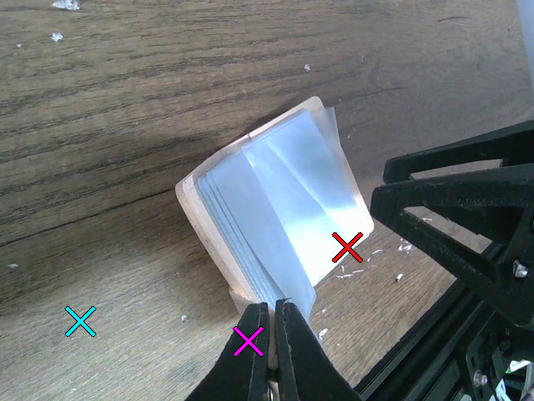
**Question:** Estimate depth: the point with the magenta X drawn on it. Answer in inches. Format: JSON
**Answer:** {"value_in": 2.7}

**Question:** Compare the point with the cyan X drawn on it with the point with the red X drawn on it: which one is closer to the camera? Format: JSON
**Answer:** {"value": "point with the cyan X drawn on it"}

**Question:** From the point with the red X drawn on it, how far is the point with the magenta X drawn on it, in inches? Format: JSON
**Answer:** {"value_in": 6.6}

